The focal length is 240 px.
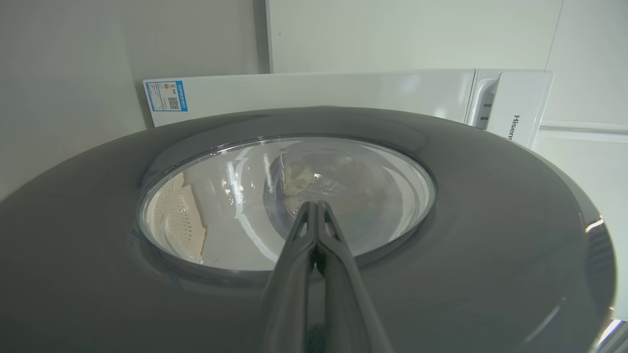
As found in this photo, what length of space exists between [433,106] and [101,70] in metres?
0.67

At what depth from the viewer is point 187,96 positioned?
1.646 ft

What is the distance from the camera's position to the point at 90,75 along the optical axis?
472 mm

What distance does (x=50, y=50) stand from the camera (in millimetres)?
400

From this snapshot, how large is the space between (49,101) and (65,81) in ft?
0.16

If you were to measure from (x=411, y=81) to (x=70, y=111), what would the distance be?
2.082ft

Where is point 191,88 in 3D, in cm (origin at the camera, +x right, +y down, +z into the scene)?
(-25.2, -17.1, 49.4)

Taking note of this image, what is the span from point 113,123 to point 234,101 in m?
0.29

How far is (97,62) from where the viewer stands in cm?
48.3

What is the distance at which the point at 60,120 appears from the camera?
0.43m

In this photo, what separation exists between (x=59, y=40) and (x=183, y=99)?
0.23 meters

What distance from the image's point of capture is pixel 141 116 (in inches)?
22.86

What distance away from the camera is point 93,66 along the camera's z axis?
0.48 m

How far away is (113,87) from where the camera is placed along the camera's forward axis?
1.699 ft

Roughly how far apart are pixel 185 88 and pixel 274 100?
0.20m

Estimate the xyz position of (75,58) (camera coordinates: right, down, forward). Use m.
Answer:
(-0.461, -0.220, 0.441)

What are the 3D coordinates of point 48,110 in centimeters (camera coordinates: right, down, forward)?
(-47.4, -11.1, 40.7)

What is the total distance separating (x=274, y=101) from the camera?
0.47m
